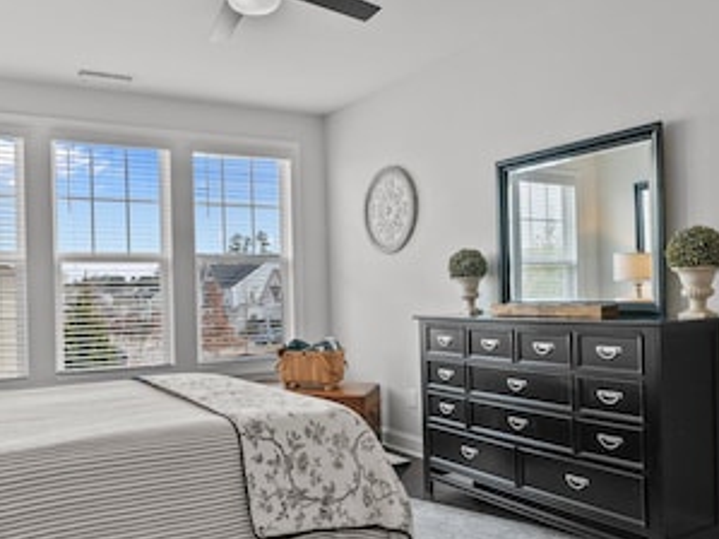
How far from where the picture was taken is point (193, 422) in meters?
2.22

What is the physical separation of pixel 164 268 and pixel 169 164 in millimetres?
733

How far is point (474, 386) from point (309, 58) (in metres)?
2.17

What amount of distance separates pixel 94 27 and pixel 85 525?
8.90ft

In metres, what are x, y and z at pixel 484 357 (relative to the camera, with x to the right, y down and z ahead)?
(0.60, 0.43, 3.55)

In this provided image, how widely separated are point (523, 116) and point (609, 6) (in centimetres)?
69

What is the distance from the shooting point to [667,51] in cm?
328

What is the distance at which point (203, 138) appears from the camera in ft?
17.0

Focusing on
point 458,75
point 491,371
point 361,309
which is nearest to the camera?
point 491,371

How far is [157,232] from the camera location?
199 inches

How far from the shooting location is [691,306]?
121 inches

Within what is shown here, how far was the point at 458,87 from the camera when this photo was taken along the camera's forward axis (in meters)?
4.42

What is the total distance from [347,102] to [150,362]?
7.73 ft

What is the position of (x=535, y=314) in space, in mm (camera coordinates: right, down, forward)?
(798, 210, 3405)

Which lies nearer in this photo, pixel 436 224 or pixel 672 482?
pixel 672 482

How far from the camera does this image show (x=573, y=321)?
3.14 metres

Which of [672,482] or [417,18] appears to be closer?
[672,482]

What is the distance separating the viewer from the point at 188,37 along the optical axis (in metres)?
3.90

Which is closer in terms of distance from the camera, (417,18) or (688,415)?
(688,415)

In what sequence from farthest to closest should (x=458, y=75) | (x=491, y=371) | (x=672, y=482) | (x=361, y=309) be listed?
1. (x=361, y=309)
2. (x=458, y=75)
3. (x=491, y=371)
4. (x=672, y=482)

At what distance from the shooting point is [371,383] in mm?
5131

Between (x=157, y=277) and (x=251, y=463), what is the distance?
308 cm

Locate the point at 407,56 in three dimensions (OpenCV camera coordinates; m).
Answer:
(0.27, -1.27, 4.44)
